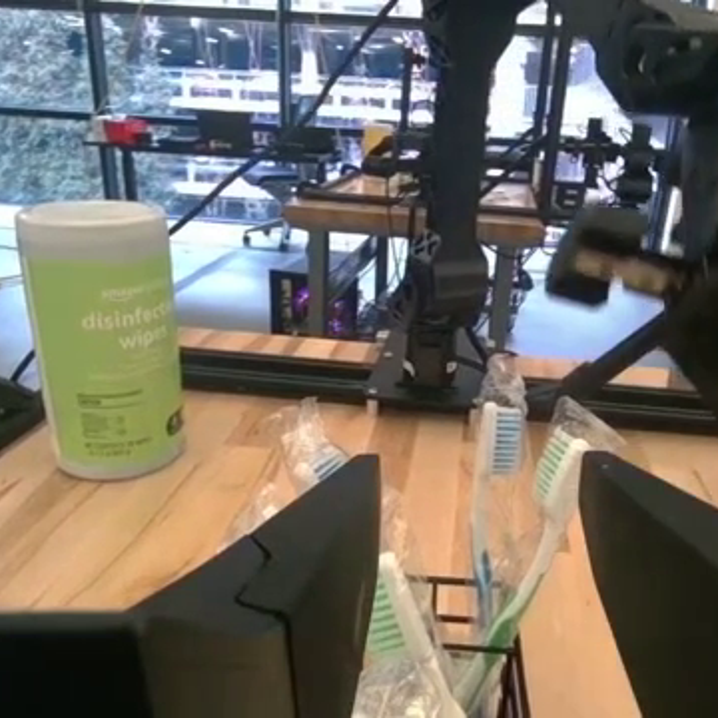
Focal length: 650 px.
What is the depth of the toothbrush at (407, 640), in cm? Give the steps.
Physical span ≈ 2.5 cm
Edges: (371, 656), (428, 632)
Apparent span = √((428 - 371)² + (656 - 632)²) = 62 px
Distance from the camera = focal length · physical span / apparent span = 650 · 2.5 / 62 = 26.2 cm
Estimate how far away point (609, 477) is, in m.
0.094
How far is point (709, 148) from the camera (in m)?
0.323
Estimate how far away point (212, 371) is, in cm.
71.9
